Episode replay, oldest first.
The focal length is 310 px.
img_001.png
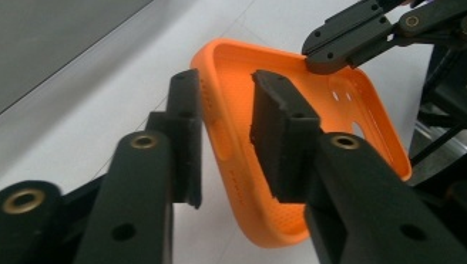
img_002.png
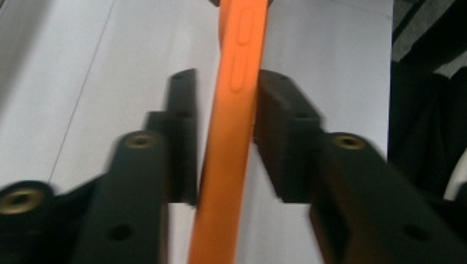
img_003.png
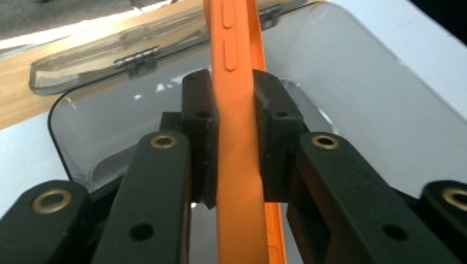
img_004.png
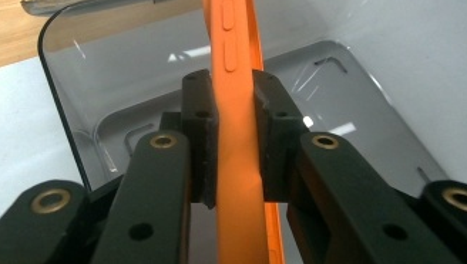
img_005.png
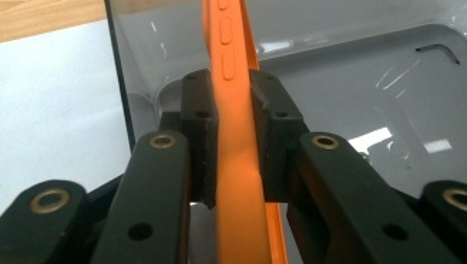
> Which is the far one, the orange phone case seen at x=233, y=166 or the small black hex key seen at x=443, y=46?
The small black hex key.
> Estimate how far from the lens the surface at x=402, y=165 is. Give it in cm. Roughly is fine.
The camera is 19 centimetres from the surface at x=402, y=165.
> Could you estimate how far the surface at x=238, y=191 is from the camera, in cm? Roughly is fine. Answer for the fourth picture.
I'd estimate 8 centimetres.
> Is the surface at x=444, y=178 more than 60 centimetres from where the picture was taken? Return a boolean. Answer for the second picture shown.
False
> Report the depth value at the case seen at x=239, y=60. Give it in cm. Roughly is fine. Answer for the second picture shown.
That's 9 centimetres.
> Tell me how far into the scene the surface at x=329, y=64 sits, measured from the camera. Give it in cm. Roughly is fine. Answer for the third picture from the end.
Looks like 28 centimetres.
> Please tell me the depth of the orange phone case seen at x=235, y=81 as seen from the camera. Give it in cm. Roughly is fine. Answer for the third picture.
About 10 centimetres from the camera.
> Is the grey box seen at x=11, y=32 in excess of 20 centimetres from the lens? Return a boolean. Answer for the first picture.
False
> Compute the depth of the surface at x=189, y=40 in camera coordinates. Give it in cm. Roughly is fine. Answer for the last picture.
I'd estimate 21 centimetres.
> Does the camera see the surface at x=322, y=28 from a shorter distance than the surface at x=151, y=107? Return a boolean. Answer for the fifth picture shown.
False
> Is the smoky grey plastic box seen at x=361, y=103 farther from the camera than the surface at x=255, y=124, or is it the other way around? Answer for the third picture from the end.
Probably the smoky grey plastic box seen at x=361, y=103.
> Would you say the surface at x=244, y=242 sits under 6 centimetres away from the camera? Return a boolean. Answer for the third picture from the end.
False
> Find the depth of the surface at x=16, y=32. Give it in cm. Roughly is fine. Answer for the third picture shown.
Somewhere near 103 centimetres.
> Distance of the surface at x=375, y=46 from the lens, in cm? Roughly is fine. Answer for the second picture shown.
It's 24 centimetres away.
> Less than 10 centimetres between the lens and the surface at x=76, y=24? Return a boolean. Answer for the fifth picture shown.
False
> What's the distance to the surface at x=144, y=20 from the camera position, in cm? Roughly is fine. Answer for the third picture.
Close to 35 centimetres.
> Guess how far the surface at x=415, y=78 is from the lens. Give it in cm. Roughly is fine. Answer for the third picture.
Close to 22 centimetres.
